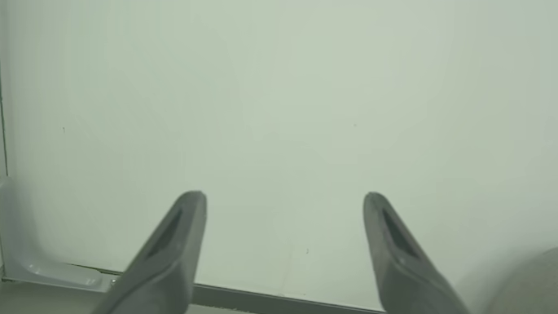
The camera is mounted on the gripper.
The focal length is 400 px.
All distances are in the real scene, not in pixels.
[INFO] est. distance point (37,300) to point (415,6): 81 centimetres
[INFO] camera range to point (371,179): 68 centimetres
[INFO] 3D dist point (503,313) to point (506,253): 12 centimetres
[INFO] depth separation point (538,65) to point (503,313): 10 centimetres
